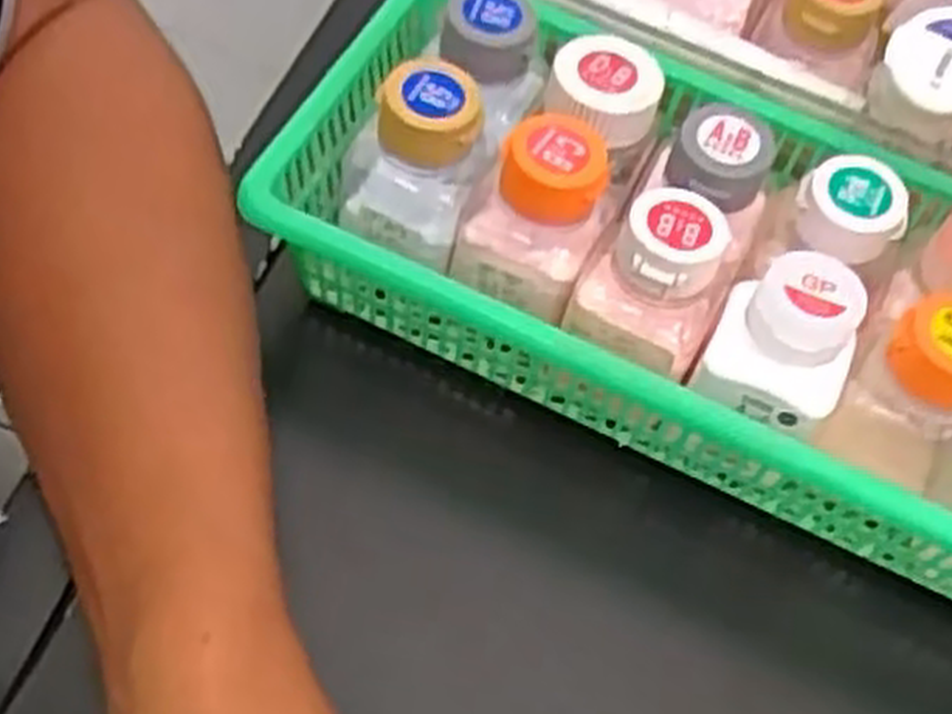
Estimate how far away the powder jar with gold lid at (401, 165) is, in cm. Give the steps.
Opposite edges: (449, 63), (386, 248)
Actual size ≈ 6.1 cm
Size in the image = √((449 − 386)² + (248 − 63)²) = 195 px
Focal length ≈ 1160 px
Depth = focal length × actual size / size in the image = 1160 × 6.1 / 195 = 36.3 cm
